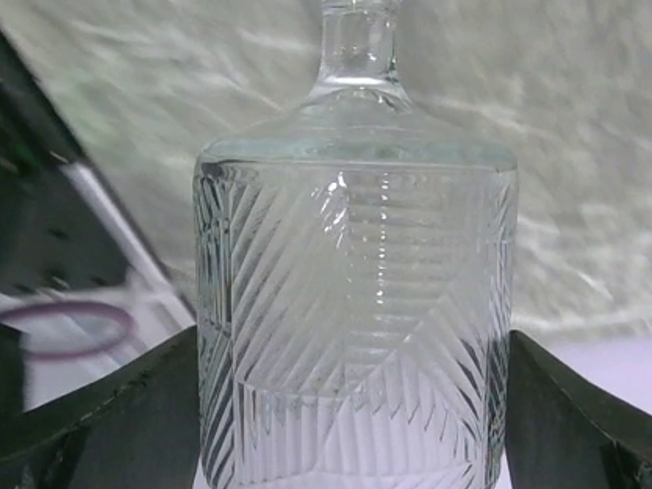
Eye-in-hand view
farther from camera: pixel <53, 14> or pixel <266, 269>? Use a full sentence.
From the camera's viewpoint, the farther of pixel <53, 14> and pixel <266, 269> is pixel <53, 14>.

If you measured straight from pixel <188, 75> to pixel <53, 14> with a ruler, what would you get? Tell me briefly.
Straight-line distance, pixel <188, 75> to pixel <53, 14>: 1.8 inches.

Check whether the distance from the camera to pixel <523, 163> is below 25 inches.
yes

